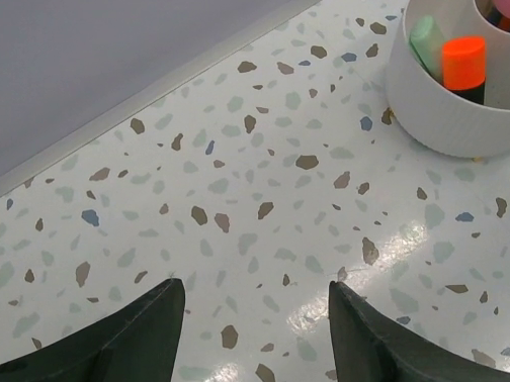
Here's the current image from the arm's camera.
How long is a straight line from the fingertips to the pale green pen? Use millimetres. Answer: 221
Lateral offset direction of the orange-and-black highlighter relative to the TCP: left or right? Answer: right
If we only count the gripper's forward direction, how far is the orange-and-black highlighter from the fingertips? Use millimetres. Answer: 170
